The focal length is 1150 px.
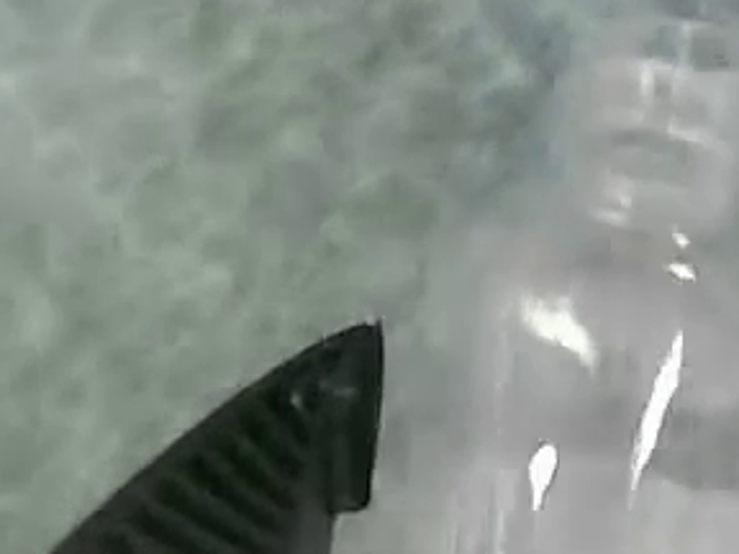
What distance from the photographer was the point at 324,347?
12.6 cm

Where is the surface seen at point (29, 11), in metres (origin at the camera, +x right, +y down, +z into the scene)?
(-0.037, -0.029, 0.130)

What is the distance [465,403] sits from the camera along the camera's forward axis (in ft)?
0.464

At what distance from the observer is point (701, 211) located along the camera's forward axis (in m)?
0.134

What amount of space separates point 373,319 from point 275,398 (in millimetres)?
28

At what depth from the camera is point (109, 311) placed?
147 millimetres

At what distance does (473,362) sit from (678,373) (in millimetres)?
25

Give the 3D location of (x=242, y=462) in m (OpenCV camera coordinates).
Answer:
(-0.012, 0.017, 0.111)

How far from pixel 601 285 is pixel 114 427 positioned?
0.213ft

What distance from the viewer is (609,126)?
130 mm

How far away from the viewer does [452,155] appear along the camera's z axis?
0.133 metres

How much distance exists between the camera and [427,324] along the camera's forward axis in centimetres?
14.2

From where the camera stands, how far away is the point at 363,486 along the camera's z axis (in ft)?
0.413

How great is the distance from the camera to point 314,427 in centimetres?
11.7

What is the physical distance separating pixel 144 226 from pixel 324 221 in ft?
0.069

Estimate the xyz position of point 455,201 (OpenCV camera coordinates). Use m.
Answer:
(0.010, -0.009, 0.136)

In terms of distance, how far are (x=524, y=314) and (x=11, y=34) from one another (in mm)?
65

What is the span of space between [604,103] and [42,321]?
0.073 metres
